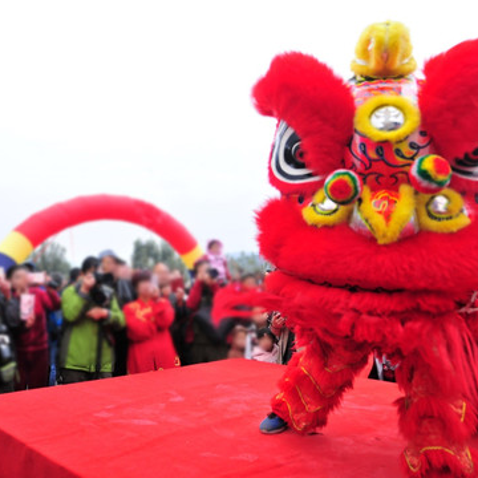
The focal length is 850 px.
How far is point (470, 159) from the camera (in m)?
2.236
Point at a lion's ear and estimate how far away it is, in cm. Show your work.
Location: (308, 113)
Edge pixels: (290, 53), (325, 174)
Size in pixels = sqrt((325 - 290)^2 + (174 - 53)^2) = 126 px
Physical size: about 33.9 cm
Depth = focal length * physical size / size in pixels = 850 * 33.9 / 126 = 228.7 cm
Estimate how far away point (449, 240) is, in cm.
214.2
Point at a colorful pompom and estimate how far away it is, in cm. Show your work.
Location: (430, 174)
Edge pixels: (410, 182), (449, 165)
Size in pixels = sqrt((449 - 410)^2 + (182 - 165)^2) = 43 px
Physical size: about 10.4 cm
Depth = focal length * physical size / size in pixels = 850 * 10.4 / 43 = 205.6 cm
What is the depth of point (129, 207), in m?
2.708
